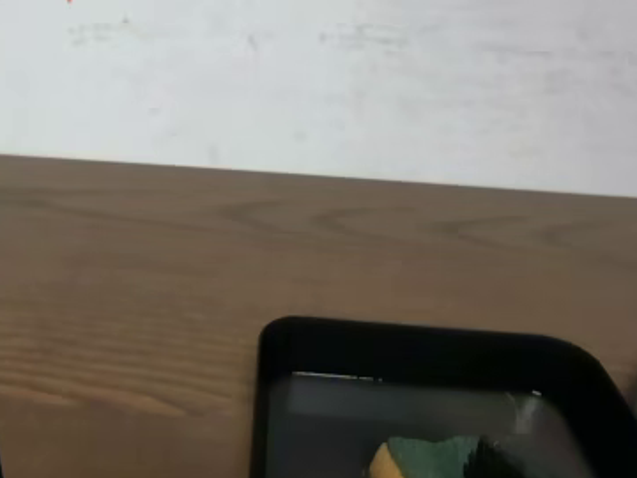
Estimate depth: point (517, 294). Roughly is fine. Answer: 45cm.
Are the camera and point (285, 211) separated by more than 30cm? Answer yes or no. Answer: Yes.
depth from camera for point (211, 85)
Roughly is fine. Answer: 55cm.
What distance separates point (365, 170) from the camera? Roughly is fine. Answer: 60cm.
Depth estimate for point (213, 133), please. Roughly is fine. Answer: 57cm.
